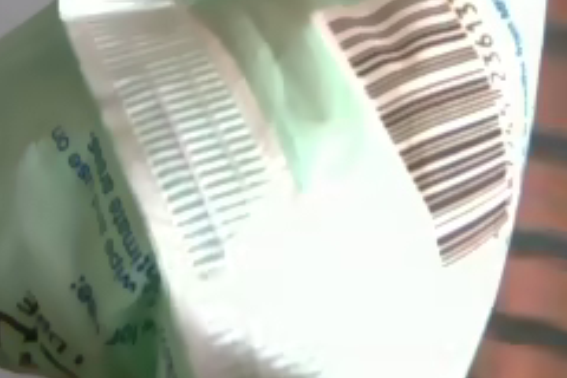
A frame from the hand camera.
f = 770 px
in this photo, which way does the packet have to slide to end up at the printed black barcode: right or left?
Answer:
right
Which way in the image, up or down, should the robot move the printed black barcode to put it at the packet?
Answer:
down
